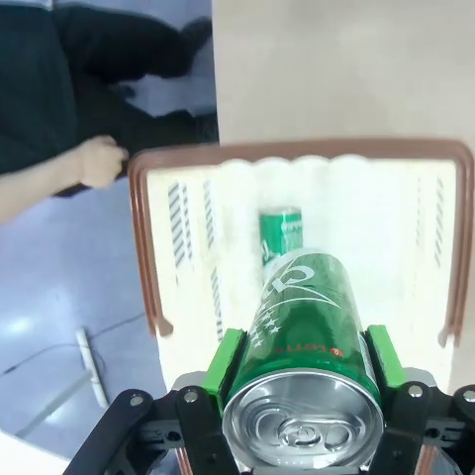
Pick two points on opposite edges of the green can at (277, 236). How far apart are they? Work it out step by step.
True size ~ 4.8 cm
Opposite edges: (260, 236), (302, 236)
Size in the image = 302 - 260 = 42 px
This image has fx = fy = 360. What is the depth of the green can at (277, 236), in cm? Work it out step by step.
Depth = focal length * true size / size in the image = 360 * 4.8 / 42 = 41.1 cm
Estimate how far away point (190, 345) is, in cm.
34.6
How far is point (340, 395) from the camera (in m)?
0.10
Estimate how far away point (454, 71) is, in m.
0.37
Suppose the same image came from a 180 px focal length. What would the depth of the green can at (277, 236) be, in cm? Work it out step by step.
Depth = focal length * true size / size in the image = 180 * 4.8 / 42 = 20.6 cm
